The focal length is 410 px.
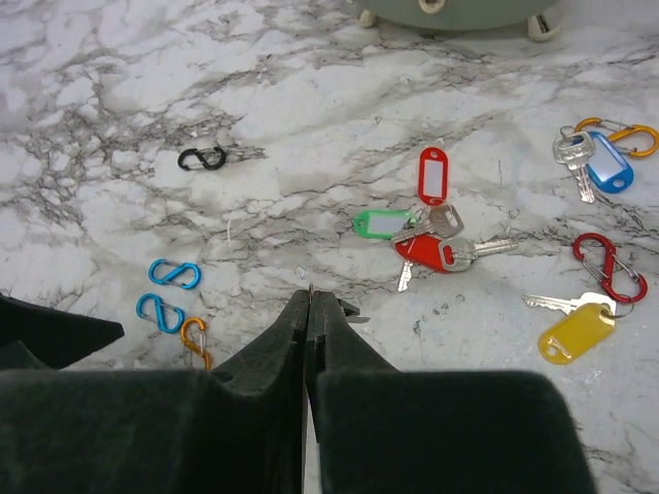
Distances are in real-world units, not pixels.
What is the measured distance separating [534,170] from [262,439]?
0.297m

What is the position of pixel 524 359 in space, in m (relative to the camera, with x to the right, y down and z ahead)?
(0.123, 0.070, 0.255)

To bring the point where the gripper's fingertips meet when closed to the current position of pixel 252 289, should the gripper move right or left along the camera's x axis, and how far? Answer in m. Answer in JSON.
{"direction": "left", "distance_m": 0.057}

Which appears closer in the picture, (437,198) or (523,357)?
(523,357)

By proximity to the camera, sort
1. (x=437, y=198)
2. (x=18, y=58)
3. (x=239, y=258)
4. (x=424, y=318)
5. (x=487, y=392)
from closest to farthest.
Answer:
(x=487, y=392)
(x=424, y=318)
(x=437, y=198)
(x=239, y=258)
(x=18, y=58)

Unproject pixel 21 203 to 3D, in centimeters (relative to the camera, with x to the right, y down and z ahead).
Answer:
(-34.5, -5.1, 44.5)

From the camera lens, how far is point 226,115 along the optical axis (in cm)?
39.7

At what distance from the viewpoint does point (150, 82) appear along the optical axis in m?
0.447

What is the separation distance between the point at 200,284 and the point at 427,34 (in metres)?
0.297

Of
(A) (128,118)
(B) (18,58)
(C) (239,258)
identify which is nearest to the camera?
(C) (239,258)

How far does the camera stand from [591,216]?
0.889 feet

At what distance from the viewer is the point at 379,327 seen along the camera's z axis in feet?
0.946

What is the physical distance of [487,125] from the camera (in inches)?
12.36

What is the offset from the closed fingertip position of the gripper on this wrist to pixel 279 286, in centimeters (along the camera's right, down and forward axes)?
(-3.4, 1.2, 17.2)

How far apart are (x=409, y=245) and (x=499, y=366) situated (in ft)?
0.330

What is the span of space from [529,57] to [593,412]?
0.265 m

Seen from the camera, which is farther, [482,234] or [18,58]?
[18,58]

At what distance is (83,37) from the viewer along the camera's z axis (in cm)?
51.3

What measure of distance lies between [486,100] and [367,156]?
104mm

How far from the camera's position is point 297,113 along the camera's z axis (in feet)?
1.221

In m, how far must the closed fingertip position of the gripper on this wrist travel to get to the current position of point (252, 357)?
0.065

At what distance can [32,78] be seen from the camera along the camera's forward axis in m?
0.517

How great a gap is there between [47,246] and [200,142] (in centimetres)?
19.2

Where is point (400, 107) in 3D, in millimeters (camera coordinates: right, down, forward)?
(58, -120, 342)

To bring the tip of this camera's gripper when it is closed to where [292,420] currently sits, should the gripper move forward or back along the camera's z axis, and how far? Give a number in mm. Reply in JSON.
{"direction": "back", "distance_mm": 90}

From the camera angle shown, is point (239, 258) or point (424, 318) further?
point (239, 258)

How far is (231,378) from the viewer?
0.072 metres
